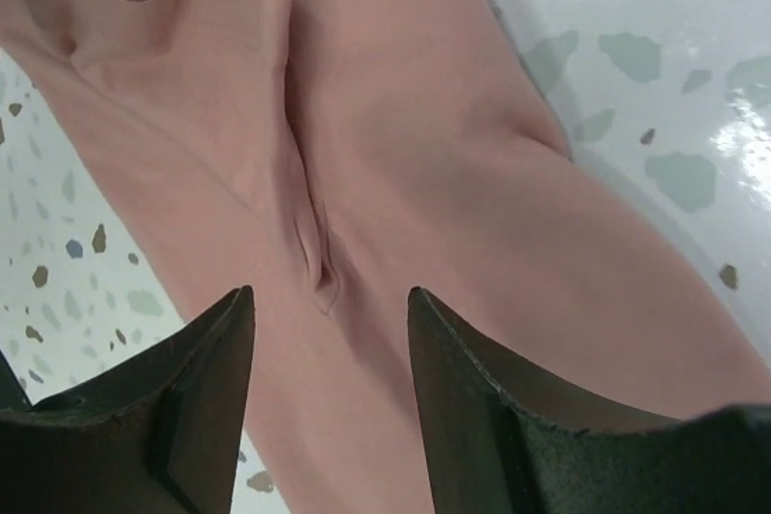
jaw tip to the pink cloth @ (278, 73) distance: 8.9 centimetres.
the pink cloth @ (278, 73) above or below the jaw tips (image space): Above.
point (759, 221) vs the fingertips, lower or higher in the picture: Higher.
